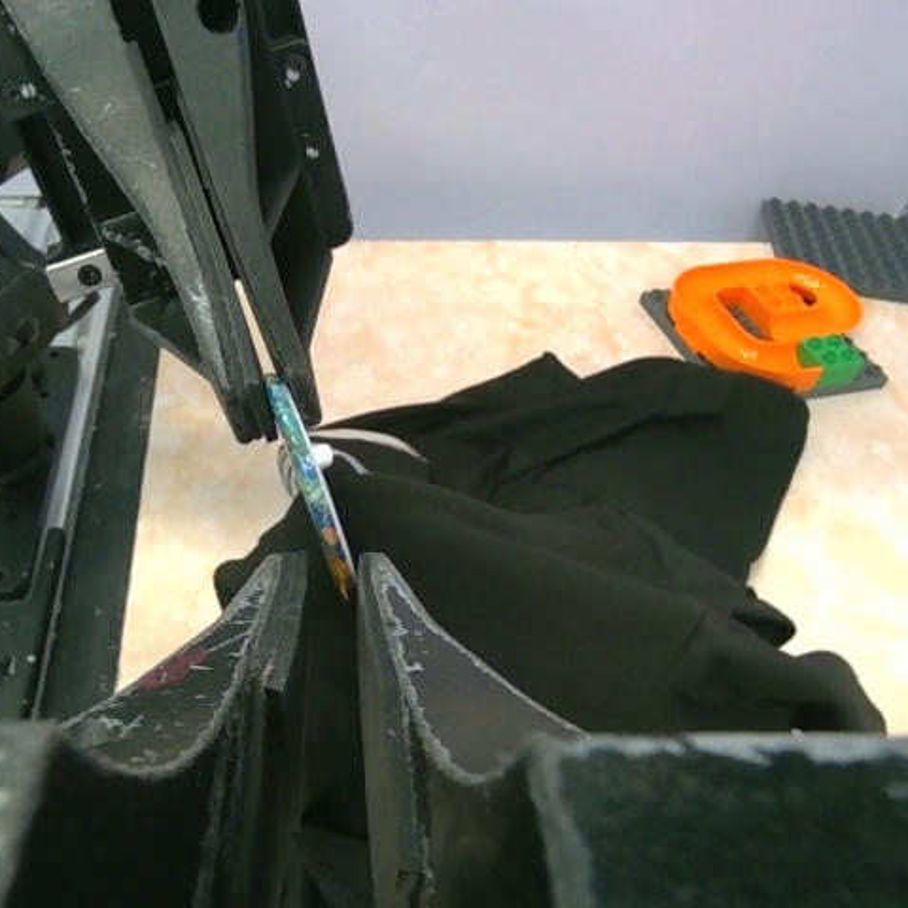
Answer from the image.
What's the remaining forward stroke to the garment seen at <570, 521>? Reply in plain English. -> Depth-wise, along the approach, the garment seen at <570, 521> lies in front of the fingers by 6.7 in.
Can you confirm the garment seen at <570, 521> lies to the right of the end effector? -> yes
